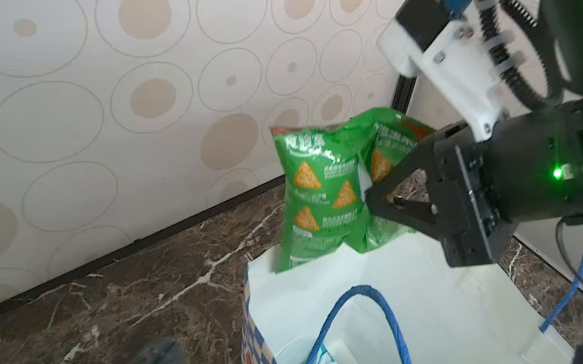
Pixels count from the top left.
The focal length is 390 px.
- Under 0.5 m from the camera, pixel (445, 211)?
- yes
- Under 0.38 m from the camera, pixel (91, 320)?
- no
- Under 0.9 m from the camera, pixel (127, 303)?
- yes
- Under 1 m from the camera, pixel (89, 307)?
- yes
